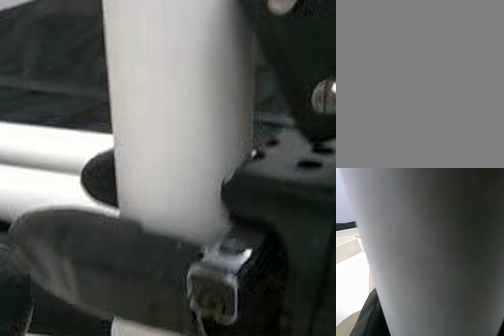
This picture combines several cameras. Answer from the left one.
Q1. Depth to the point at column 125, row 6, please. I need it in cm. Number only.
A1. 13.1

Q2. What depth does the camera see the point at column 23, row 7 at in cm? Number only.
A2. 69.5

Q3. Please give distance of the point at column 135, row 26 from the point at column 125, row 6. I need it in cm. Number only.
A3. 0.5

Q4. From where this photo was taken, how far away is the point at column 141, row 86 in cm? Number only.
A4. 13.5

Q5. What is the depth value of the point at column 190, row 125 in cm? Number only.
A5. 13.6

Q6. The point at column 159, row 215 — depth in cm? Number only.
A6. 14.4

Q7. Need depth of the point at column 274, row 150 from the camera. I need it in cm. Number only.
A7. 14.2

